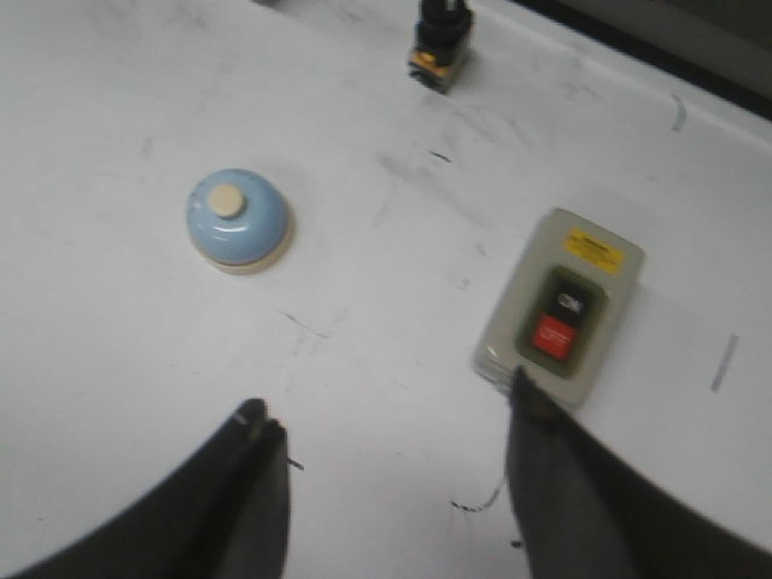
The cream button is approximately two centimetres in width.
